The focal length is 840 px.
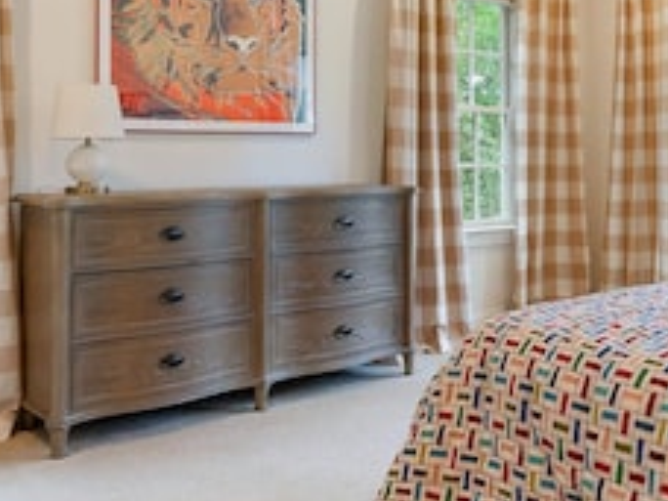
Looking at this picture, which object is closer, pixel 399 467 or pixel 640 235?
pixel 399 467

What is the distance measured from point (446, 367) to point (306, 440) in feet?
5.49

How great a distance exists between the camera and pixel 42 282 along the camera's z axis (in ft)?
11.5

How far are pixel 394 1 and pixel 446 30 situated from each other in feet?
1.07

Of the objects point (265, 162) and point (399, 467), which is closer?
point (399, 467)

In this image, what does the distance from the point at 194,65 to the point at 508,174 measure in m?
1.96

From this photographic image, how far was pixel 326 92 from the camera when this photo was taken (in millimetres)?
4348

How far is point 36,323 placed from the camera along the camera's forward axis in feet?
11.8

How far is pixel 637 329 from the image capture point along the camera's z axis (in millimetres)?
1621

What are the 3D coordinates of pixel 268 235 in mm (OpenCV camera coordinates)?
(-238, -76, 3765)

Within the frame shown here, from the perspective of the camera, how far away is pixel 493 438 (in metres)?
1.68

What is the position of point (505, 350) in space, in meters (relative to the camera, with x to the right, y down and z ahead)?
(0.35, 0.20, 1.71)

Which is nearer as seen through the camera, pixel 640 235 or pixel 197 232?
pixel 197 232

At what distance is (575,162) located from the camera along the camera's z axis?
4974 mm

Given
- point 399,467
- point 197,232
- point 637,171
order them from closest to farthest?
1. point 399,467
2. point 197,232
3. point 637,171

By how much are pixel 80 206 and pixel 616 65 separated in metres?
3.08

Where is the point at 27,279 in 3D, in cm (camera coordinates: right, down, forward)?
(-109, 8, 364)

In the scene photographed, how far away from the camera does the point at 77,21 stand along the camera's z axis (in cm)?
375

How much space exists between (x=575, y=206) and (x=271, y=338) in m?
2.15

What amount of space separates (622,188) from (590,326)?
11.3 feet

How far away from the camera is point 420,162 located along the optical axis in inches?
175

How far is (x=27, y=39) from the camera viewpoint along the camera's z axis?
3.67 m

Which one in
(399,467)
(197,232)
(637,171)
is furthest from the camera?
(637,171)
